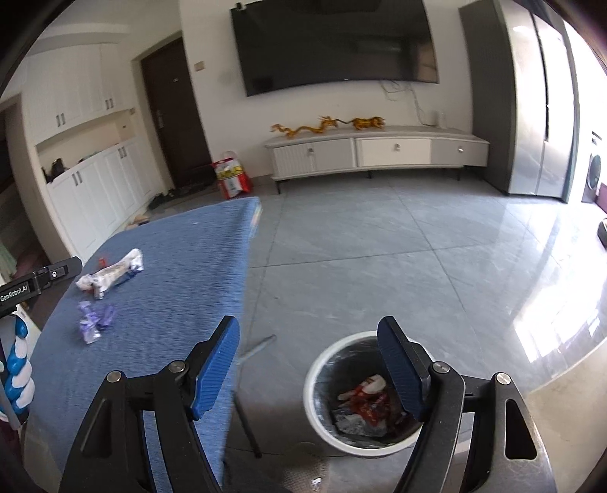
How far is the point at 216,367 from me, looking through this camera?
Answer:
8 cm
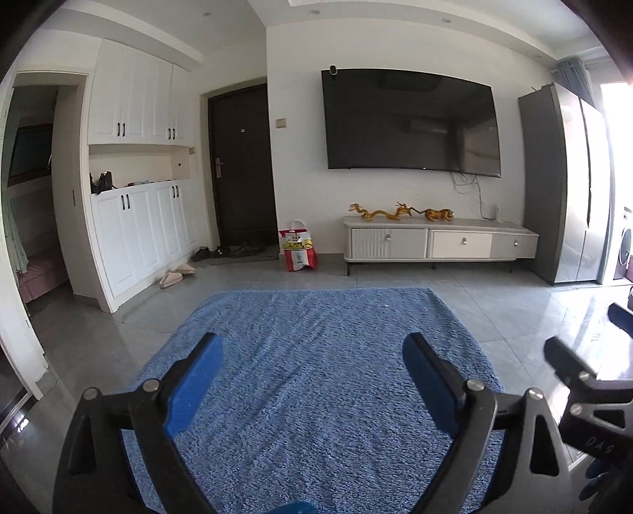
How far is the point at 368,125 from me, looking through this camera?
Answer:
165 cm
